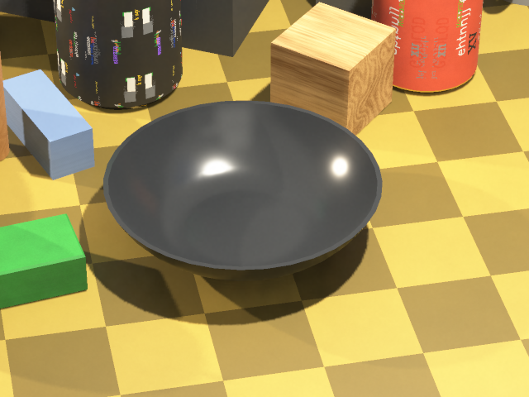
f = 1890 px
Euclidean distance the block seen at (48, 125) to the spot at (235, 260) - 16 centimetres
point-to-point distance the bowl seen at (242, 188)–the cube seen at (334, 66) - 10 centimetres
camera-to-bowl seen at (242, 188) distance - 118 centimetres
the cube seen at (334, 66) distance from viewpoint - 119 centimetres
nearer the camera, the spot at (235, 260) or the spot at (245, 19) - the spot at (235, 260)
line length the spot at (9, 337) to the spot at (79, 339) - 4 centimetres
